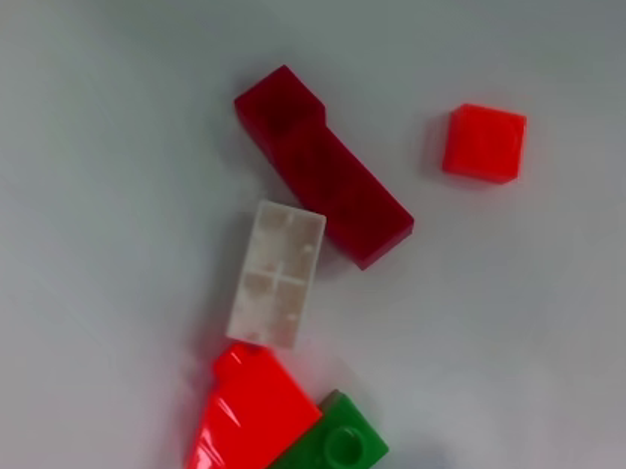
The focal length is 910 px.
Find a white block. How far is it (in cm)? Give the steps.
Pixel: (279, 272)
Edge pixels: (259, 343), (294, 208)
Apparent size = sqrt((294 - 259)**2 + (343 - 208)**2) = 139 px
Physical size ~ 3.1 cm
Distance = focal length * physical size / apparent size = 910 * 3.1 / 139 = 20.3 cm
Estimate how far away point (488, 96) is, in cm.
22.7
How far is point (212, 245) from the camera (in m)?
0.216
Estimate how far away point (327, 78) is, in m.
0.226
